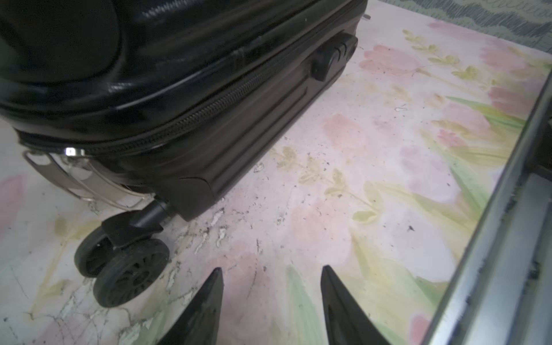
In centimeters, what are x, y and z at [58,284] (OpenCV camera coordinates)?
(-18.9, 9.6, 17.0)

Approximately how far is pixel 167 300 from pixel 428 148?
338 millimetres

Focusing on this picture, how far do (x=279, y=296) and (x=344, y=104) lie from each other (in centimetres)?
26.3

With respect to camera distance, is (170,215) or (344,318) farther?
(170,215)

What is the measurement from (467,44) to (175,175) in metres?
0.62

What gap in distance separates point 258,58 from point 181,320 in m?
0.13

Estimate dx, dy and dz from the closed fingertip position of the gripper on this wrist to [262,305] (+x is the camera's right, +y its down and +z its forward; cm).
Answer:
(-0.8, 5.8, 6.8)

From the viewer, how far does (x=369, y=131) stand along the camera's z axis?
0.897 ft

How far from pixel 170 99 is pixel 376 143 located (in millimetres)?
253

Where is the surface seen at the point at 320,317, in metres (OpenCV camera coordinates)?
(0.040, 0.115, 0.159)

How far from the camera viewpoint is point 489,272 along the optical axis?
6.94 inches

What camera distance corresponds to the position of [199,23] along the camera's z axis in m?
0.09

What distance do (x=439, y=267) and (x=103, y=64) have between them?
27.3cm

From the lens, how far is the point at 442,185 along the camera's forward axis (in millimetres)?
226

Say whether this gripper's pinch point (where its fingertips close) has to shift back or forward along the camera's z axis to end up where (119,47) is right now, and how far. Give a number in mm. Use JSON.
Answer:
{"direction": "back", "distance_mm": 20}

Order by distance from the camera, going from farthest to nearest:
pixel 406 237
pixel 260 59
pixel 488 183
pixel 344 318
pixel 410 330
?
pixel 488 183
pixel 406 237
pixel 410 330
pixel 260 59
pixel 344 318

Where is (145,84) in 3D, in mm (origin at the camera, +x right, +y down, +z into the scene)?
(-56, -34, 85)

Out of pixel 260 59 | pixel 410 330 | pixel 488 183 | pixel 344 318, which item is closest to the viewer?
pixel 344 318

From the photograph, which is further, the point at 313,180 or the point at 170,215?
the point at 313,180

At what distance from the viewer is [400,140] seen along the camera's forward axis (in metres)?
0.26

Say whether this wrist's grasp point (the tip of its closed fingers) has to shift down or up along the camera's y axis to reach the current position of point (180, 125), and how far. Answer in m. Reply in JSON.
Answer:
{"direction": "up", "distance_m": 0.072}

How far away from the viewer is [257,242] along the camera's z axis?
0.625 feet

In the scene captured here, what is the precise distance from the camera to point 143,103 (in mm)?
87

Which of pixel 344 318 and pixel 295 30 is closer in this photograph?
pixel 344 318

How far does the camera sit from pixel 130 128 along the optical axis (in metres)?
0.09

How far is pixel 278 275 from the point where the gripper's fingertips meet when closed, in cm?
9.0

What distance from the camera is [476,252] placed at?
7.31 inches
